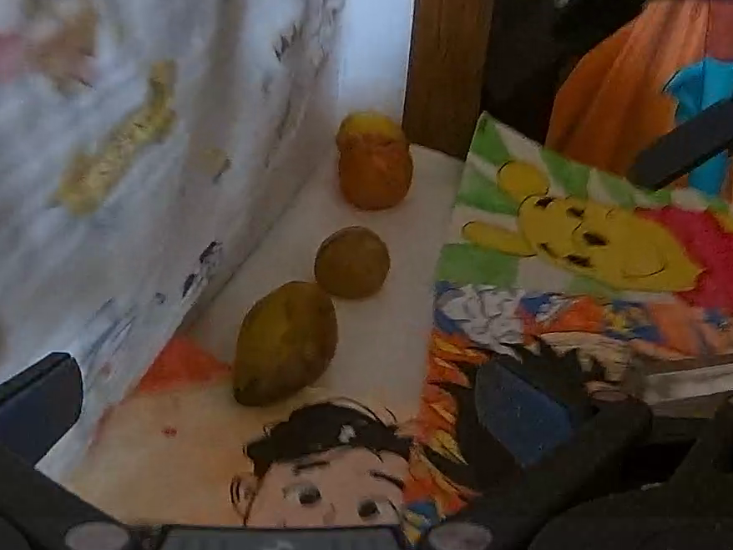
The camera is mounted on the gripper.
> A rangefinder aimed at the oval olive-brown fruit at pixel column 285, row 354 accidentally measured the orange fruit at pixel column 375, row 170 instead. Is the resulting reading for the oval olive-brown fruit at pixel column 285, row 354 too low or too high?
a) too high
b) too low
a) too high
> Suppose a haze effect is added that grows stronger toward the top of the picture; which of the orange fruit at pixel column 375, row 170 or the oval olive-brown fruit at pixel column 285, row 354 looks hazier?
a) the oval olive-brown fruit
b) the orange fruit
b) the orange fruit
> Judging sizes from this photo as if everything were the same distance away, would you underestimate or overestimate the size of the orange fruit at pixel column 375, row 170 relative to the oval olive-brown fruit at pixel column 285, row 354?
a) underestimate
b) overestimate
a) underestimate
